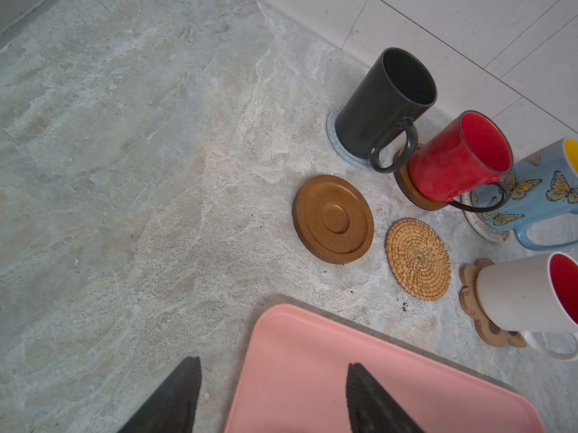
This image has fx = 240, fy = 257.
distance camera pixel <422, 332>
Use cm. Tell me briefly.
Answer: It's roughly 30.9 centimetres from the lens.
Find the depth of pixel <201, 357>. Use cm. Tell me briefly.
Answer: Its depth is about 21.0 centimetres.
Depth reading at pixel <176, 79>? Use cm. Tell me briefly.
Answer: Estimated at 30.9 centimetres.
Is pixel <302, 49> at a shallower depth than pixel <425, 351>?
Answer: no
